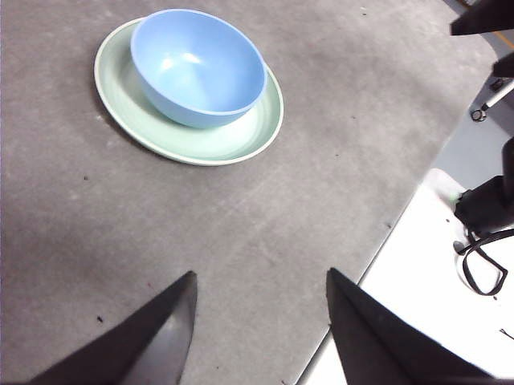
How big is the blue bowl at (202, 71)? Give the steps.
True size ≈ 13.2 cm
Edge pixels: (146, 18), (242, 113)
Size in pixels = √((242 − 146)² + (113 − 18)²) = 135 px
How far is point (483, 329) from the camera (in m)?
0.418
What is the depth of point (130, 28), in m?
0.395
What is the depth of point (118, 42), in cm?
38.2
